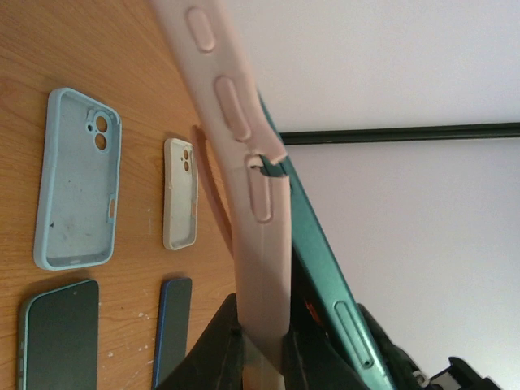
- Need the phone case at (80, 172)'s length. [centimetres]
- approximately 15.2 cm
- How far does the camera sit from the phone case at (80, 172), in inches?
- approximately 11.1 in
